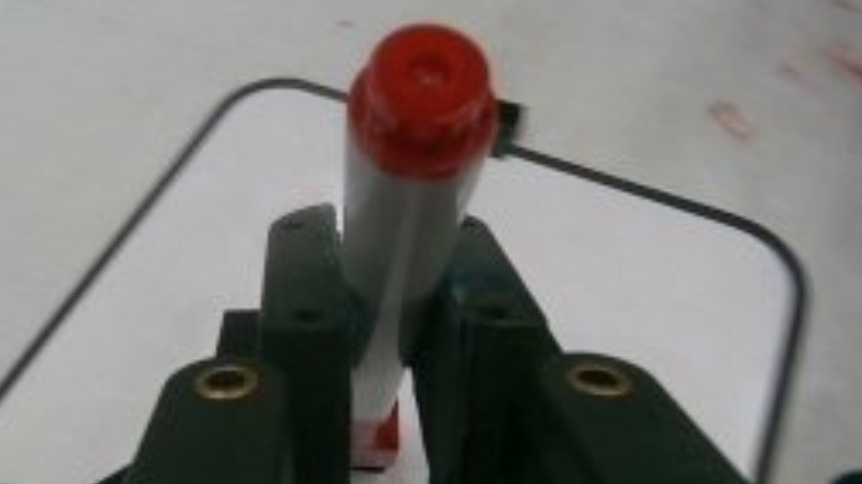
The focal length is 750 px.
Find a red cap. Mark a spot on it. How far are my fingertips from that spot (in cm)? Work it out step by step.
Where the fingertips would meet: pixel (366, 287), depth ≈ 10.8 cm
Red cap: pixel (420, 97), depth ≈ 6.7 cm
Ahead = object depth − fingertip depth = 6.7 − 10.8 = -4.1 cm
Right of the fingertips ≈ 0.3 cm
Down from the fingertips ≈ -1.5 cm
Distance = √(ahead² + right² + down²) = √((-4.1)² + 0.3² + (-1.5)²) = 4.4 cm
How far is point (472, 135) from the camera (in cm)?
6.9
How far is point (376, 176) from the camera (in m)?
0.074
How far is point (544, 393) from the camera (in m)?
0.077
